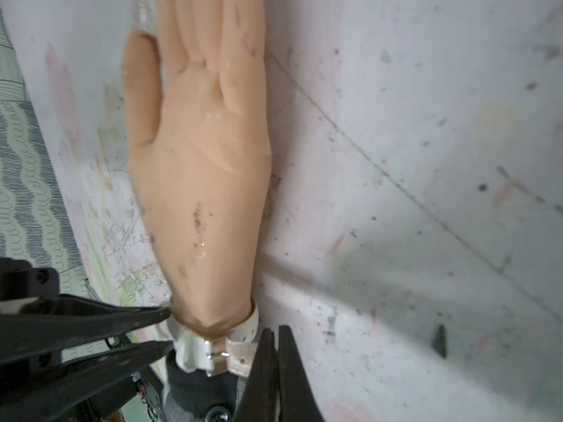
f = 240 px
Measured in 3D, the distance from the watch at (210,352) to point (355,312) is 6.8 cm.
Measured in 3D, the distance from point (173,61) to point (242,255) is 8.0 cm.
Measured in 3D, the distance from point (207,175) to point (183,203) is 2.0 cm.
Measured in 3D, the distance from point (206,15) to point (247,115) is 3.4 cm.
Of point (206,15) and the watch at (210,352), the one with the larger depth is the watch at (210,352).
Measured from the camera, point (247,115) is 8.1 cm away.
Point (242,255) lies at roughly 10.1 cm from the camera.
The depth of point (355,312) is 10.4 cm.
